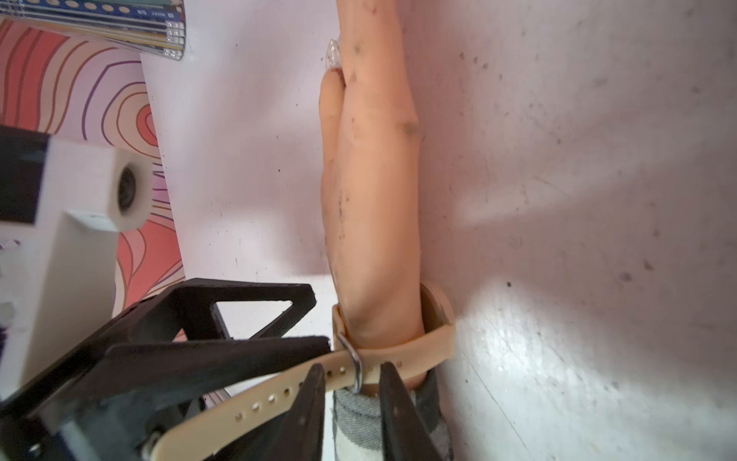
Along the approach axis only, how far from the fingertips to the buckle @ (354,354), in cm? Answer in JSON.
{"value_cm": 1.1}

